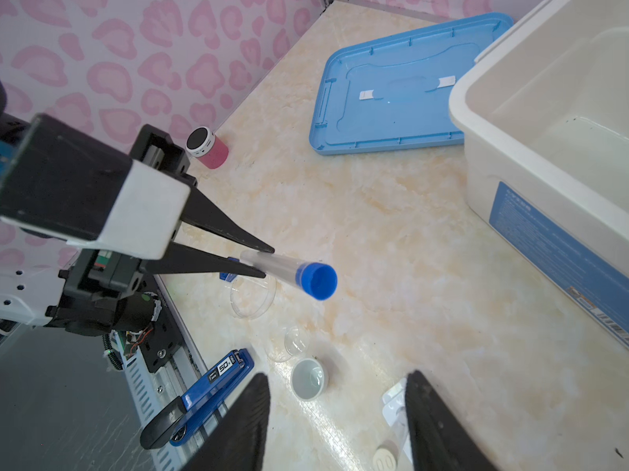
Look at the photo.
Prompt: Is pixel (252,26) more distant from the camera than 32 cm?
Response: Yes.

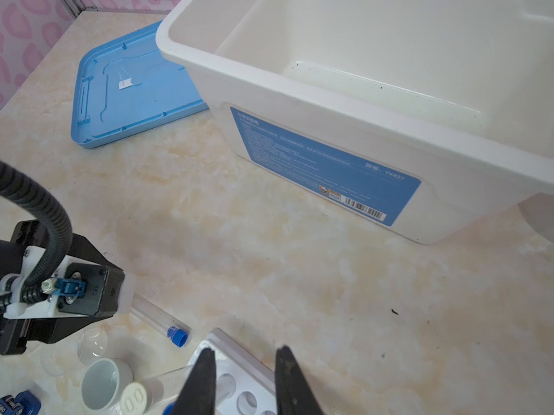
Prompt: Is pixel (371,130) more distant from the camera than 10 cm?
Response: Yes.

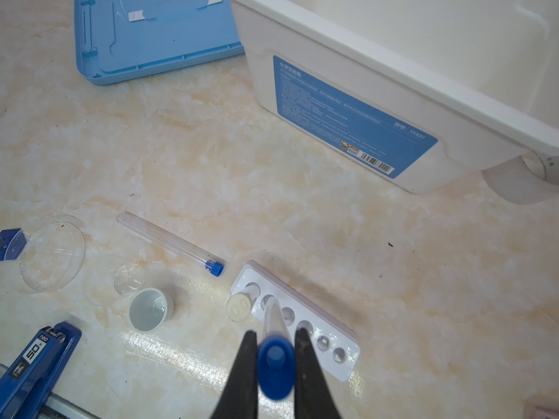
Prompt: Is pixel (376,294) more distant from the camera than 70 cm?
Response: No.

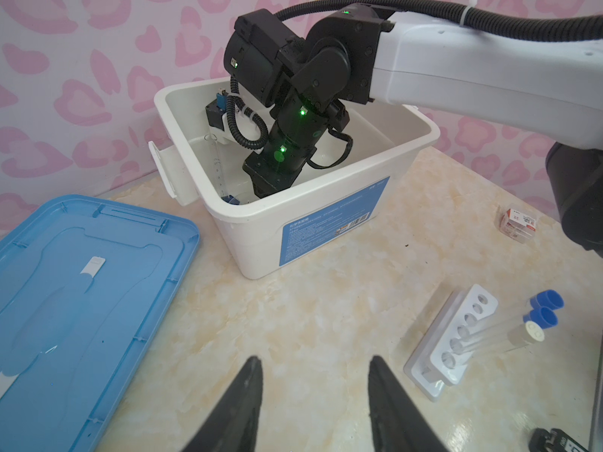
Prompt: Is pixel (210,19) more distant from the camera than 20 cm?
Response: Yes.

